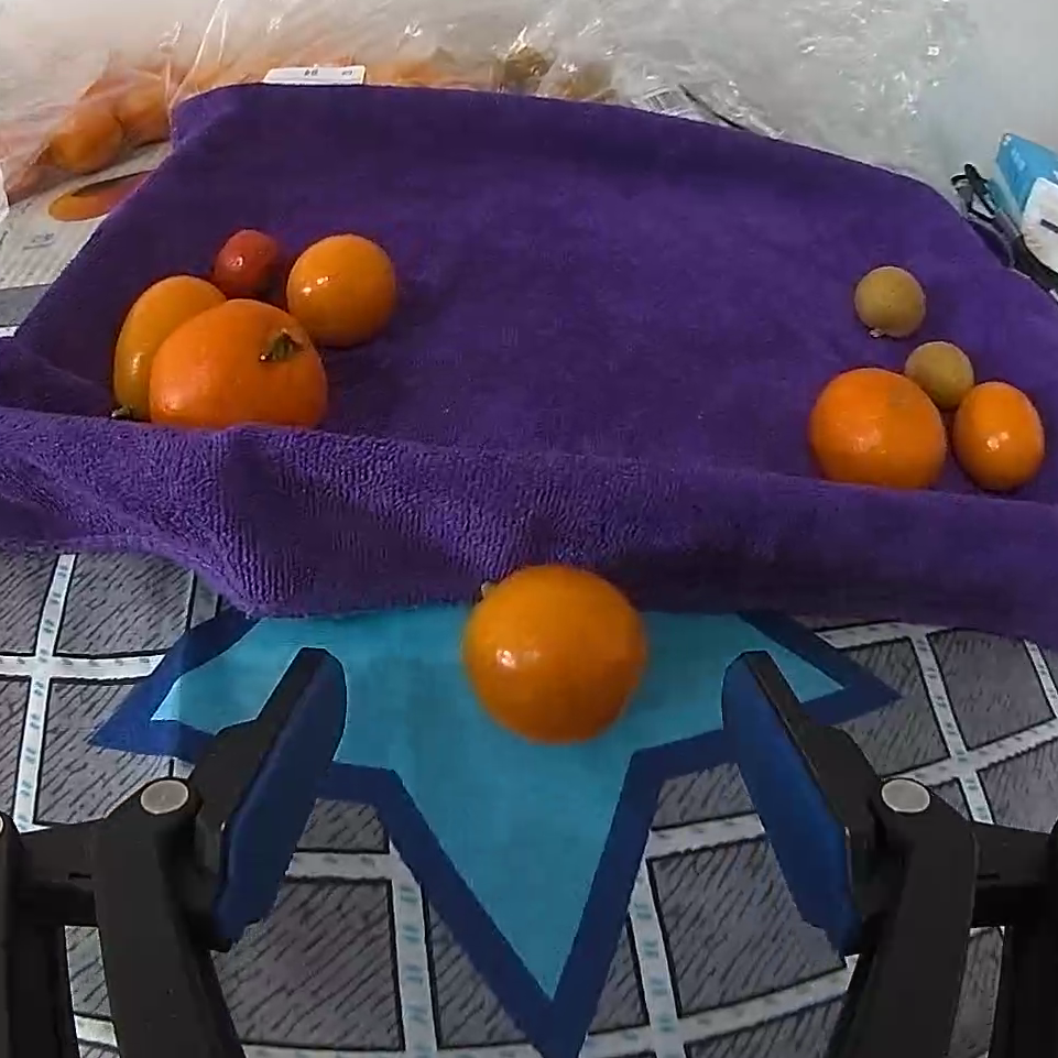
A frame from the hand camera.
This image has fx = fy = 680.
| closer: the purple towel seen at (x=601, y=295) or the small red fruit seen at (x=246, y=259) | The small red fruit |
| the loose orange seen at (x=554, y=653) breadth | 33 mm |
